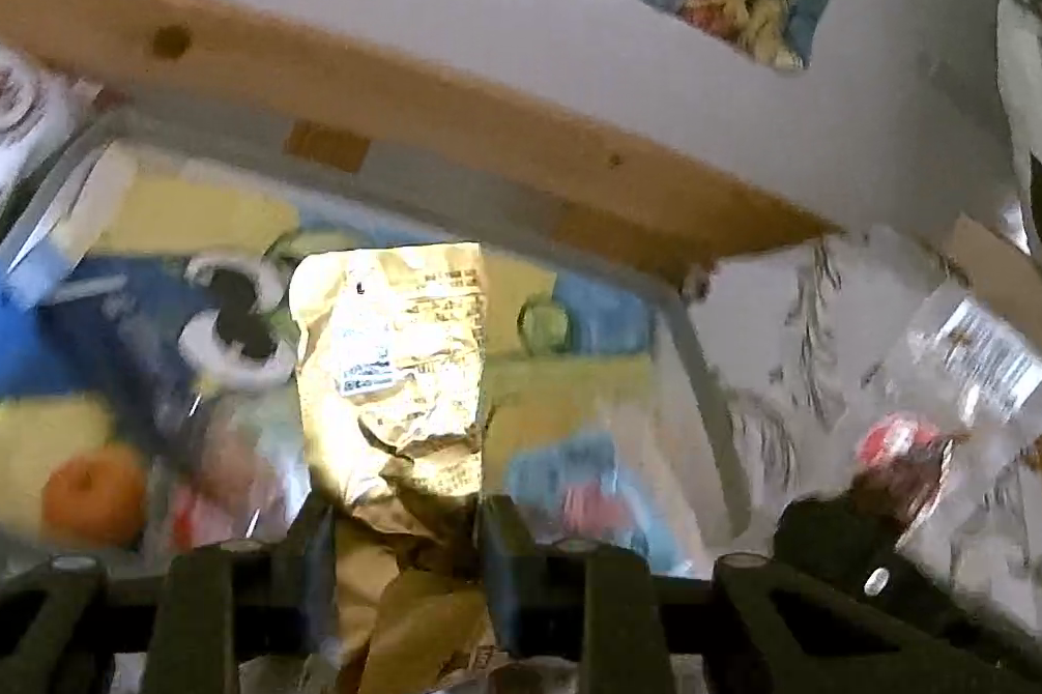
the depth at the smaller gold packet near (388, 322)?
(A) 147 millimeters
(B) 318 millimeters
A
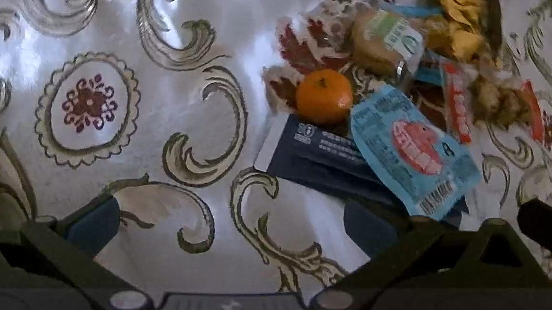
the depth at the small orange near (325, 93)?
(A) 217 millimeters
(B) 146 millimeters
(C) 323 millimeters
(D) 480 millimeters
A
